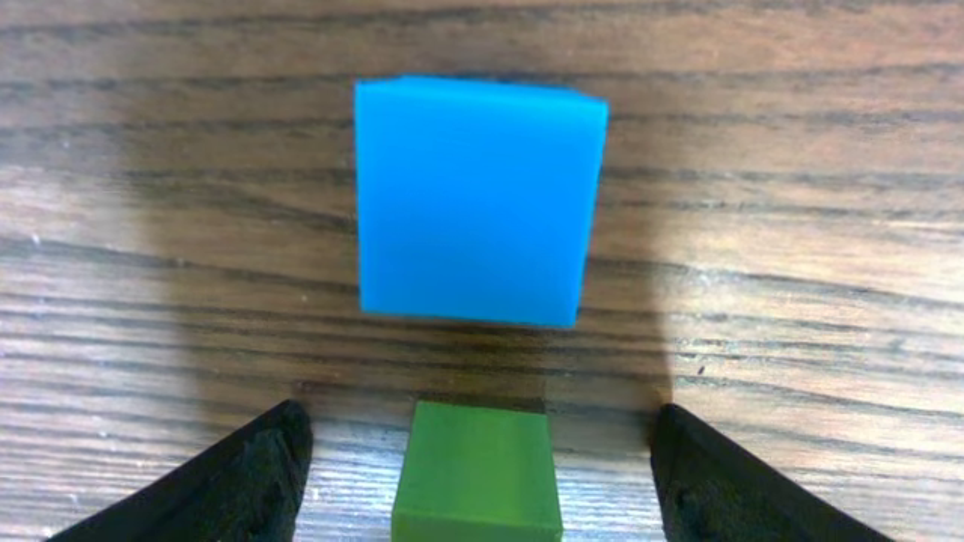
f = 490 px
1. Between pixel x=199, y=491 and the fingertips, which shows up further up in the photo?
The fingertips.
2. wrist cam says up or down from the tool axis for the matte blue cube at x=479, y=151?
Up.
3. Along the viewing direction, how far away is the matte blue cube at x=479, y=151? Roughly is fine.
5 centimeters.
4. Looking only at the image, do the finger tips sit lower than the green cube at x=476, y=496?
No.
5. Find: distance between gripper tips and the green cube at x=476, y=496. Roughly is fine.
2 centimeters.
